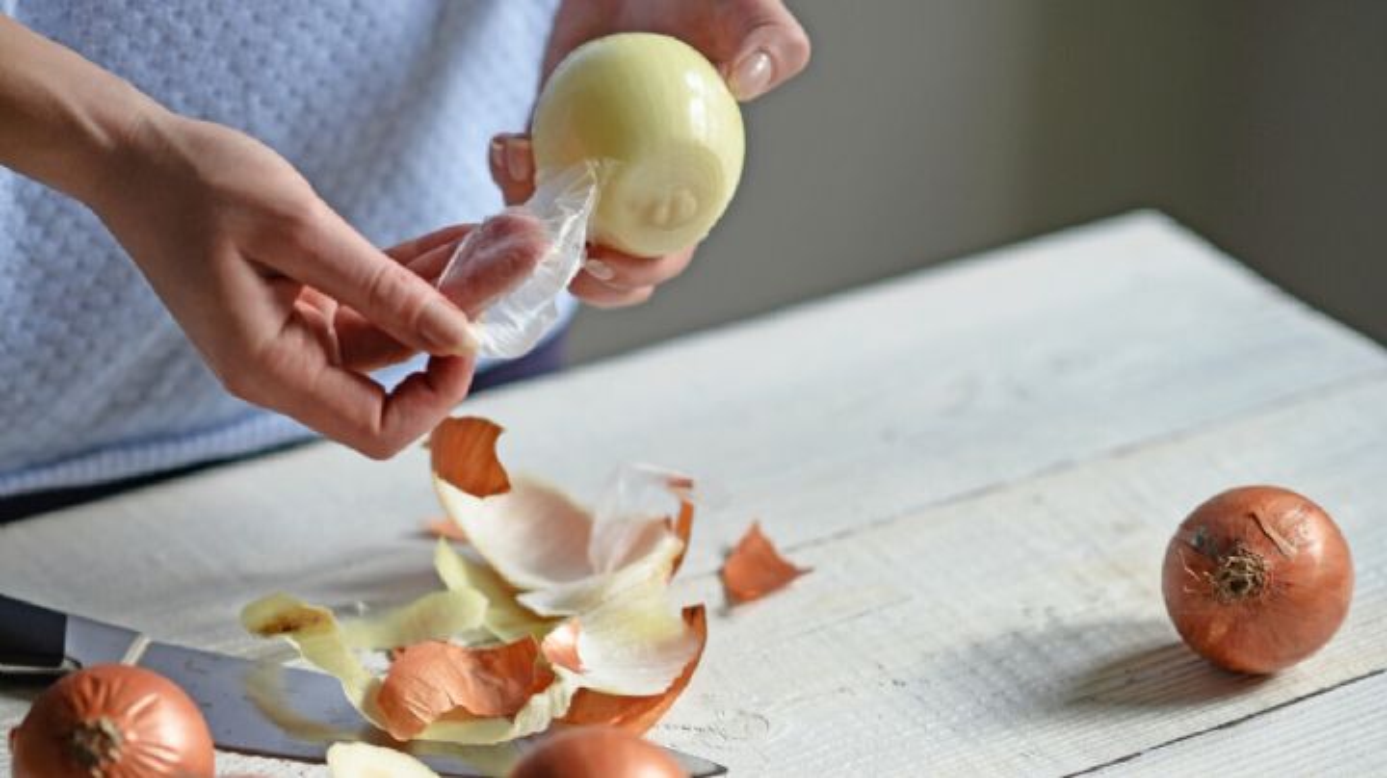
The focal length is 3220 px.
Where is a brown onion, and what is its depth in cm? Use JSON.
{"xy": [1256, 578], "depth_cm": 109.2}
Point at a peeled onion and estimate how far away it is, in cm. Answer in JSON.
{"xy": [644, 139], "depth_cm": 109.8}
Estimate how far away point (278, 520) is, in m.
1.232
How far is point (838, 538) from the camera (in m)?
1.207
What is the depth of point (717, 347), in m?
1.357
